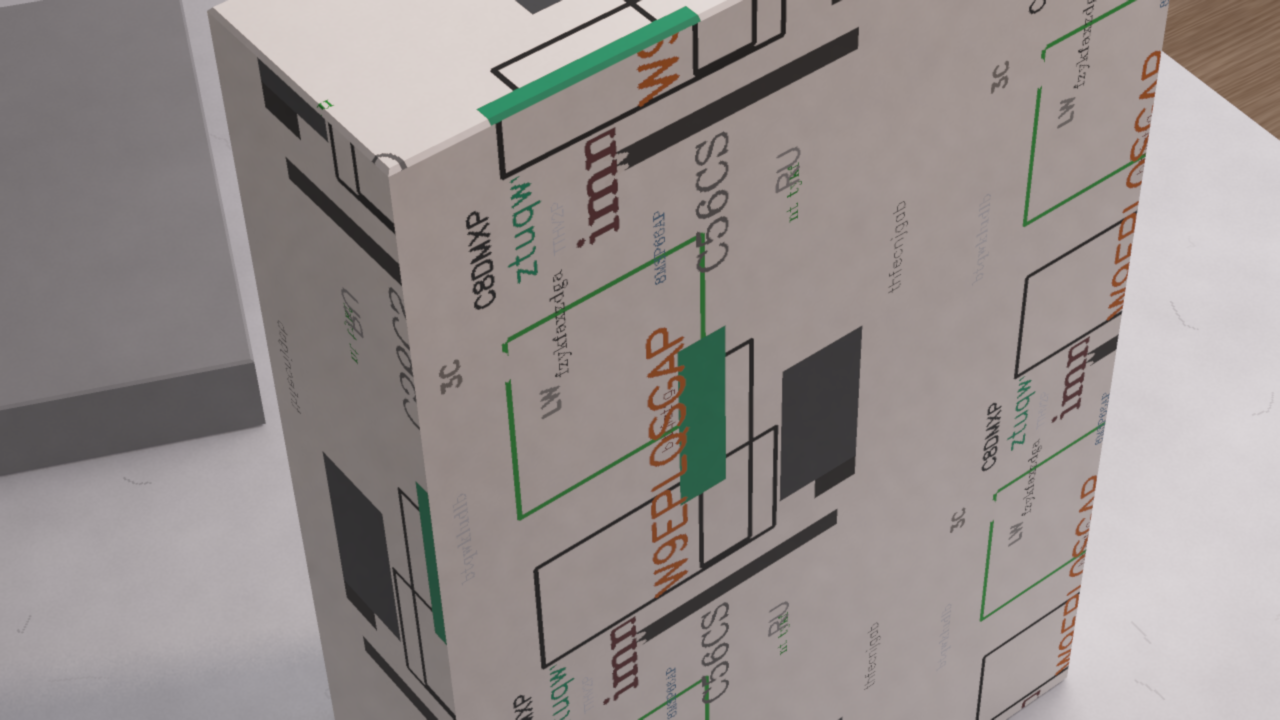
I want to know how far the spot at <154, 530> is from the spot at <491, 133>. (in meters) Round it. 0.32 m
How far is it from the spot at <759, 373> over to the spot at <880, 443>? (in meters) Round it. 0.05 m
The spot at <815, 100> is how far from the camera? (in meters) Round it. 0.43 m
